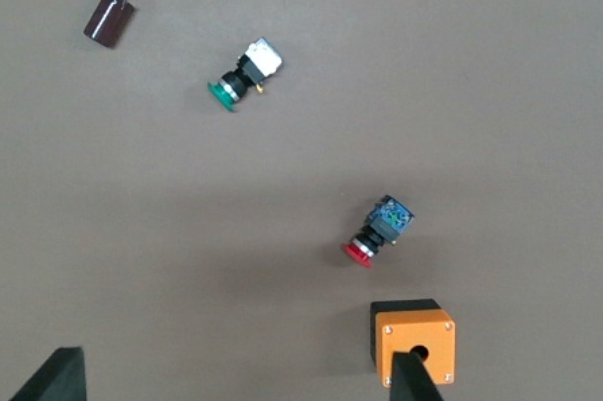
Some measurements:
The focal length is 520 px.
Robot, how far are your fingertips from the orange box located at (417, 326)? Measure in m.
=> 0.418
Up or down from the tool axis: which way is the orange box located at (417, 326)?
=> down
